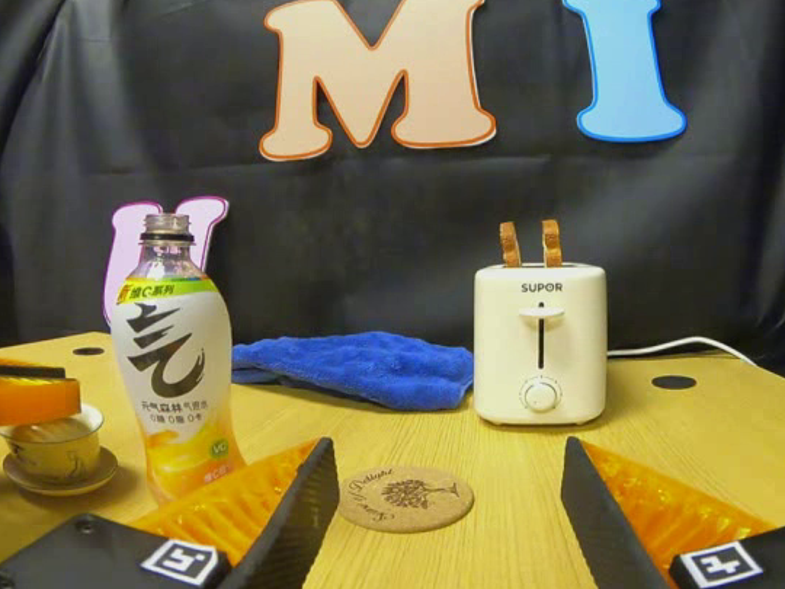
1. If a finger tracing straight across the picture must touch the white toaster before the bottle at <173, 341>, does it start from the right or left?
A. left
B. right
B
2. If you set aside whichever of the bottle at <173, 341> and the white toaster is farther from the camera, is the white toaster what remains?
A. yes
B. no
B
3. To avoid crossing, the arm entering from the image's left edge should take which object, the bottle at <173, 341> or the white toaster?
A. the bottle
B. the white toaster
A
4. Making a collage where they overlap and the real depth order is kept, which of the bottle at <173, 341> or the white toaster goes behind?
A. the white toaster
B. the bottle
A
